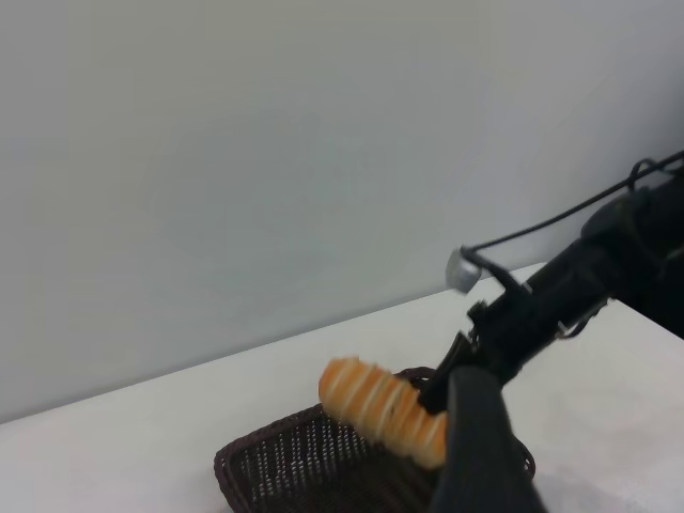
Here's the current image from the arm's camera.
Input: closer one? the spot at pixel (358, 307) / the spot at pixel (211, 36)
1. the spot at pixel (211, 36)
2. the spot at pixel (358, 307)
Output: 1. the spot at pixel (211, 36)
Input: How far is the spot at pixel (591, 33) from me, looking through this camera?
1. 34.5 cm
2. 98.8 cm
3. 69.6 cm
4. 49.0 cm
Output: 2. 98.8 cm
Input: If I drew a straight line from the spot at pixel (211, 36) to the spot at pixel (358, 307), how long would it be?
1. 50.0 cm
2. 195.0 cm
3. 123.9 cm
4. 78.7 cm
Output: 1. 50.0 cm
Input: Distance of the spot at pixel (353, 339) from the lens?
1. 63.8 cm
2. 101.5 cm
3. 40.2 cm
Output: 2. 101.5 cm
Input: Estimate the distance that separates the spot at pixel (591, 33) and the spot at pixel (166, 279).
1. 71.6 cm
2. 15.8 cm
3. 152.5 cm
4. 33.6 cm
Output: 1. 71.6 cm
